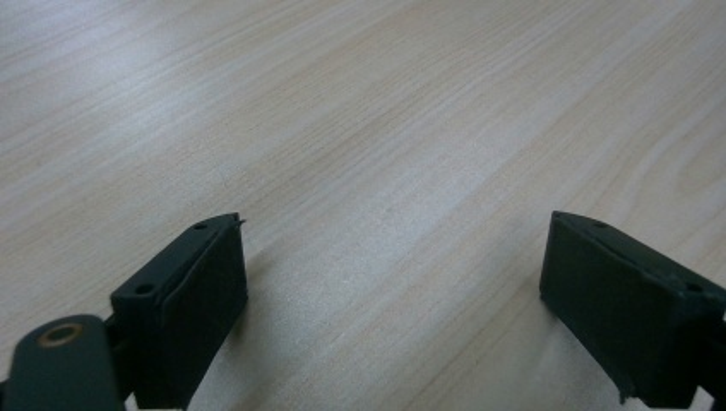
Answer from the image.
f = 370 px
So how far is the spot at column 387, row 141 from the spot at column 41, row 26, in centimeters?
Best guess: 15.7 centimeters.

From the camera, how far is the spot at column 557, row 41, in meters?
I'd say 0.154 meters.

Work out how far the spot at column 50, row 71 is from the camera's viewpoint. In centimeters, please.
It's about 14.5 centimeters away.

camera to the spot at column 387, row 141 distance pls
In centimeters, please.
The spot at column 387, row 141 sits about 12.9 centimeters away.

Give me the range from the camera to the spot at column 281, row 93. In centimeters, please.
I'd estimate 14.0 centimeters.

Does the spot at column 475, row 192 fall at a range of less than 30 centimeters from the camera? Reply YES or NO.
YES.

